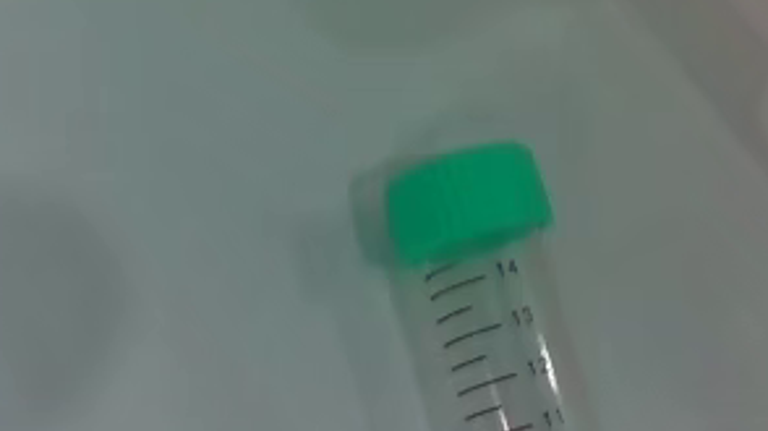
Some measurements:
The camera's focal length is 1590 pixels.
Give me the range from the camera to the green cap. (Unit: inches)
8

